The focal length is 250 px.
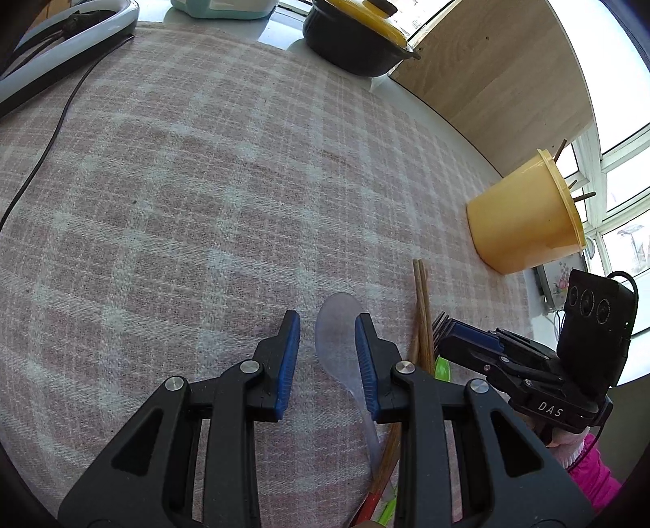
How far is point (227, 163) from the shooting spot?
0.14 m

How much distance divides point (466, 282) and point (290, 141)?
216 millimetres

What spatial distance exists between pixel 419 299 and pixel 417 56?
0.35 meters

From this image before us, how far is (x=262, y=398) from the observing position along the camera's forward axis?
2.65 inches

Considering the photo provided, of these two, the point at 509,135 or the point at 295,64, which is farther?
the point at 509,135

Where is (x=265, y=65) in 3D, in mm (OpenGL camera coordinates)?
(-60, 190, -190)

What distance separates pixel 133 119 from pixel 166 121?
0.99 inches

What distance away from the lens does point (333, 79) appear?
0.24 metres

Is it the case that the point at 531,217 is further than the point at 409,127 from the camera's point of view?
No

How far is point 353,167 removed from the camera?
19.5 centimetres

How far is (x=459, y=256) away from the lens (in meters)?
0.24

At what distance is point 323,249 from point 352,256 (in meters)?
0.02

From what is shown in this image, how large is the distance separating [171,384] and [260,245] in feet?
0.28

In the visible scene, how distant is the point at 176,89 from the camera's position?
132mm

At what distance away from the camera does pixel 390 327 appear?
6.28 inches

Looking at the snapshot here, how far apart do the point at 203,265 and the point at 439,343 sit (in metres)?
0.16

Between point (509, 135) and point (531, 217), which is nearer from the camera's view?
point (531, 217)

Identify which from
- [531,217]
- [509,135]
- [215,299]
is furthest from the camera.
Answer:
[509,135]

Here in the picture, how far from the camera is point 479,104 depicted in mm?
386

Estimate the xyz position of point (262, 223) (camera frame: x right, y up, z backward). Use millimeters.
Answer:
(-35, 19, -137)

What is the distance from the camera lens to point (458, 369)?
186mm

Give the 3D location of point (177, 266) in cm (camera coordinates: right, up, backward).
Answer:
(-7.1, -0.5, -10.5)

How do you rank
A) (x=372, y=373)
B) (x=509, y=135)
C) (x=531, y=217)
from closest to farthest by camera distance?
(x=372, y=373) → (x=531, y=217) → (x=509, y=135)
